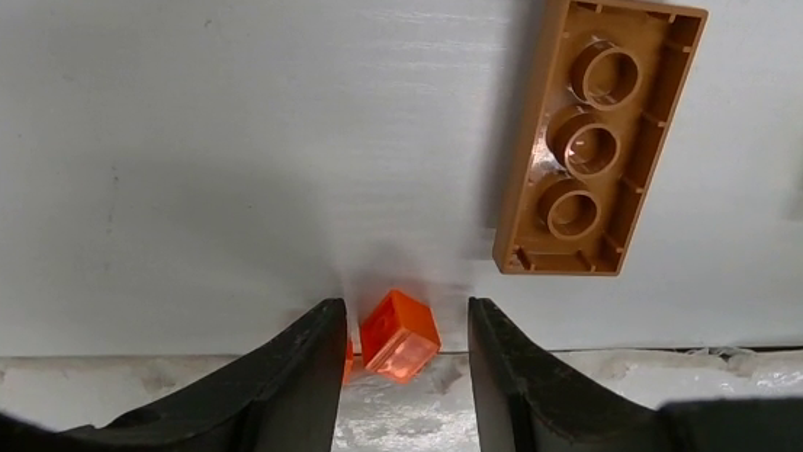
Would a robot that believes the upside-down brown lego near (594, 137) is further left than the tiny orange-red lego near (400, 335) in this view be mistaken? Answer: Yes.
If you stuck a marker halfway between the tiny orange-red lego near (400, 335) and the upside-down brown lego near (594, 137), which side of the marker would the tiny orange-red lego near (400, 335) be on, left or right? Answer: Left.
